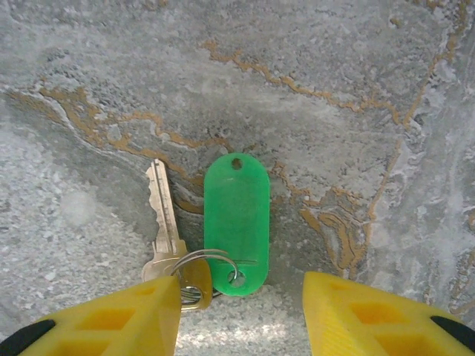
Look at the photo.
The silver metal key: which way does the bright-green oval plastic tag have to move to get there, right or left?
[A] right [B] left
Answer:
B
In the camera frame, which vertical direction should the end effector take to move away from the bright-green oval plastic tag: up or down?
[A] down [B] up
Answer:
A
